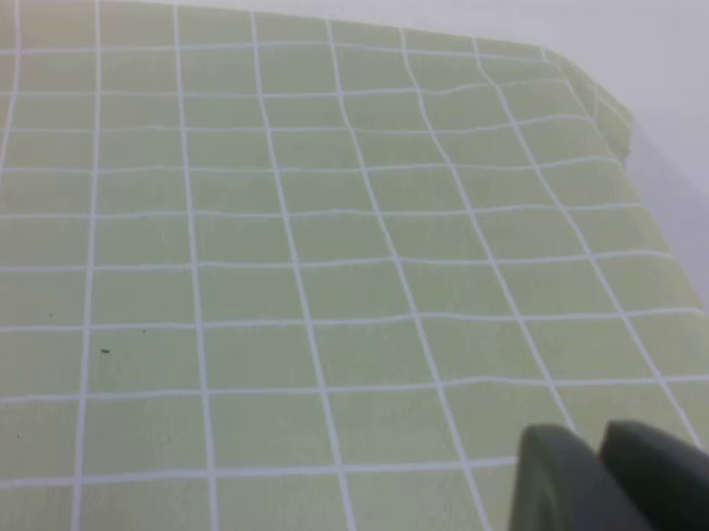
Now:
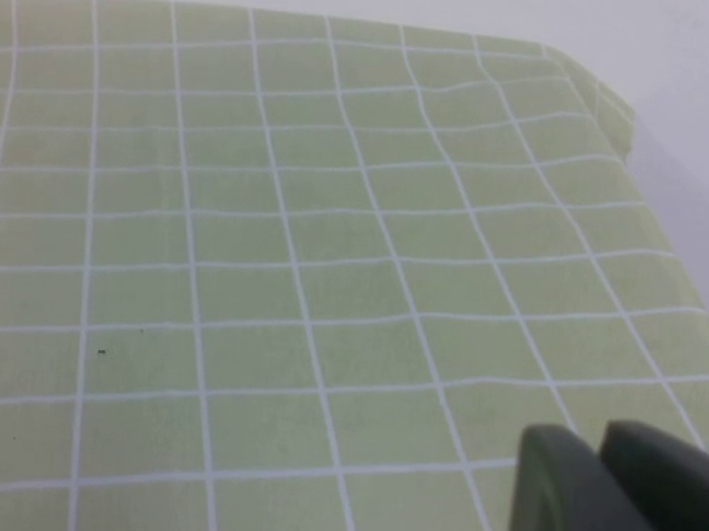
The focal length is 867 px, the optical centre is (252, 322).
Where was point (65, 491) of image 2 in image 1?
[69, 489]
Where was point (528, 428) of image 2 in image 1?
[528, 428]
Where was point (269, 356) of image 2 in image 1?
[271, 356]
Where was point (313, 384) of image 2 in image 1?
[314, 383]
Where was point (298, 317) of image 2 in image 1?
[300, 317]
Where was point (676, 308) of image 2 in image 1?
[674, 309]
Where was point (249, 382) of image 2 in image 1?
[251, 381]
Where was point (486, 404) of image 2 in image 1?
[486, 403]
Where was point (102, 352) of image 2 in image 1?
[104, 351]
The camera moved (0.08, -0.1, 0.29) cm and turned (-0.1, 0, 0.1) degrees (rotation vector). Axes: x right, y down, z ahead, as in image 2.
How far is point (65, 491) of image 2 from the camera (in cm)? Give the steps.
In image 1: (69, 489)
Lens distortion: small
Without the rotation = (69, 489) rotated by (0.1, 0, -0.1) degrees = (69, 488)
Shift in x = 69 - 65 = 4 px, too small to triangulate
Depth by eye ≈ 30.7 cm
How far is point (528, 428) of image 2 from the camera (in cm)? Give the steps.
In image 1: (528, 428)
Lens distortion: small
Without the rotation = (528, 428) rotated by (0.1, 0, -0.1) degrees = (528, 426)
Shift in y = 426 - 428 = -2 px, too small to triangulate
Depth by eye ≈ 32.9 cm
